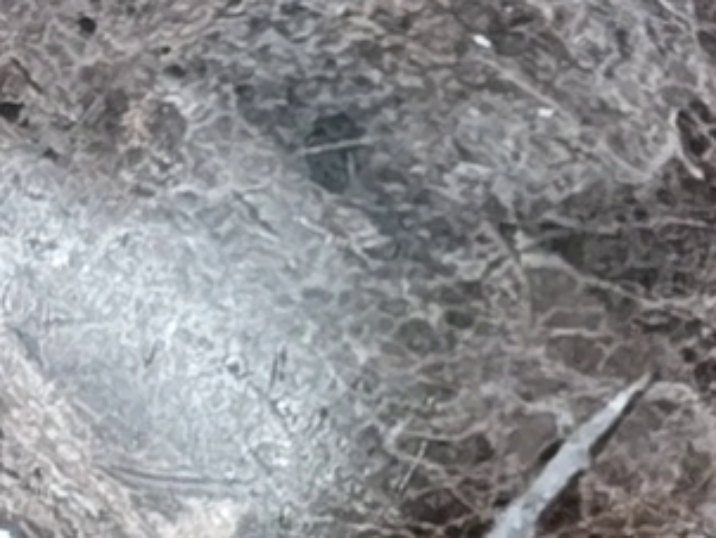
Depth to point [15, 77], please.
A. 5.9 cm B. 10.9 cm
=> B
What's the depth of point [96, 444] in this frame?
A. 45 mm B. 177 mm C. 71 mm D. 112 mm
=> D
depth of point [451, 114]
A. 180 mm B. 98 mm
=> B
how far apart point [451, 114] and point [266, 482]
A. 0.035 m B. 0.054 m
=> B
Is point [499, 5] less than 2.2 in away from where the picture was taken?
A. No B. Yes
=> A
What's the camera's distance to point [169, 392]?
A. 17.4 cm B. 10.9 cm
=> B
